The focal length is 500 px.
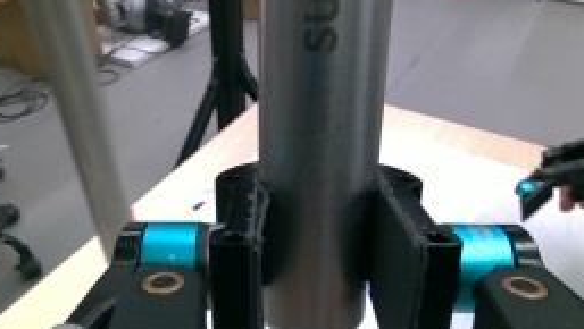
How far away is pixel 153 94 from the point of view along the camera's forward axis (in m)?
2.09

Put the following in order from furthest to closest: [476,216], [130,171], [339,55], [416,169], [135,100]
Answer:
1. [135,100]
2. [130,171]
3. [416,169]
4. [476,216]
5. [339,55]

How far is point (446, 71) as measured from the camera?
91.13 inches

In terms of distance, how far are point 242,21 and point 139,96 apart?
766 mm

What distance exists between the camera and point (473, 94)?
2149 millimetres

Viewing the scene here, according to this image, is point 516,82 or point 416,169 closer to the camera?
point 416,169

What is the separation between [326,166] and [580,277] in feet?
1.74

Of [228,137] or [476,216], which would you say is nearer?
[476,216]

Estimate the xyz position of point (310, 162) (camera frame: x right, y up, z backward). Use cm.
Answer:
(0.3, 0.0, -8.6)

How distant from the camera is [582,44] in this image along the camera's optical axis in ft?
8.54

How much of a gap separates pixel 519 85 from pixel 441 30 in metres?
0.63

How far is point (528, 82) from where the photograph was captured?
2244 mm

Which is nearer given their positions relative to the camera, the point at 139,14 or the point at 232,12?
the point at 232,12

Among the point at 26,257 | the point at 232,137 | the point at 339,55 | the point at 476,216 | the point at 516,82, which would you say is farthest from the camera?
the point at 516,82

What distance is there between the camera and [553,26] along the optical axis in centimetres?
278.3

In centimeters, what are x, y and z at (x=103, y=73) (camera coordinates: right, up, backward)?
(-86.3, 41.5, -222.3)

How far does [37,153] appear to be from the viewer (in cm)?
172.9

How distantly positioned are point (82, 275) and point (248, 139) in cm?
30.3

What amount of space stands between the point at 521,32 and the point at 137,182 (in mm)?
2175

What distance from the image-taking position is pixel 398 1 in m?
3.06

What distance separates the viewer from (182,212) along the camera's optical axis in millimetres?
578

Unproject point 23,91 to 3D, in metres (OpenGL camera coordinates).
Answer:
(-1.164, 0.316, -2.086)

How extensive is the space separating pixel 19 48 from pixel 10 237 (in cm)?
119.5
